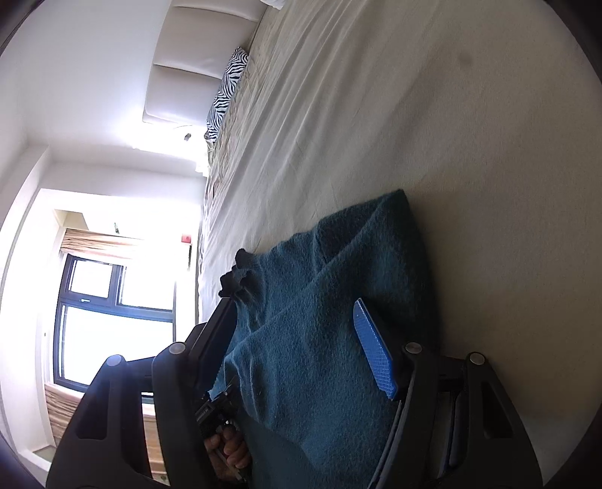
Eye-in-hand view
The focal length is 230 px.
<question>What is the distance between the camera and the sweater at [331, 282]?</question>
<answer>14.8cm</answer>
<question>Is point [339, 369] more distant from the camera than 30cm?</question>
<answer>no</answer>
